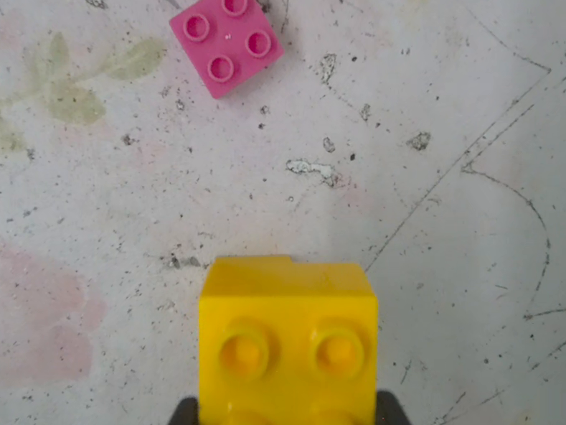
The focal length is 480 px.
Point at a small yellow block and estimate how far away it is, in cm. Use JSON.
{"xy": [287, 317], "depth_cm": 8.4}
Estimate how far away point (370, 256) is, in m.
0.21
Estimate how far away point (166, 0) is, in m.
0.19
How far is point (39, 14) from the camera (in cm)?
18.9
